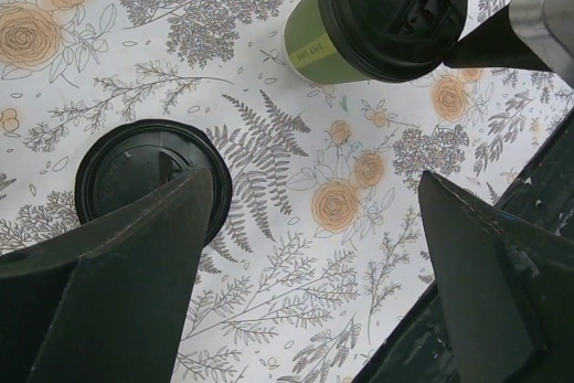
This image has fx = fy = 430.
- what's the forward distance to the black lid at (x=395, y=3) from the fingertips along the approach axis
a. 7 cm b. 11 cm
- b.
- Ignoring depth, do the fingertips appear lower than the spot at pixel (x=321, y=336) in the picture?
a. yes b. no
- b.
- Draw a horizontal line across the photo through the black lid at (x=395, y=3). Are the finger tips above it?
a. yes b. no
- b.
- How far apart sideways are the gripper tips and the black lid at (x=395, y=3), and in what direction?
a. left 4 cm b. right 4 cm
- b.
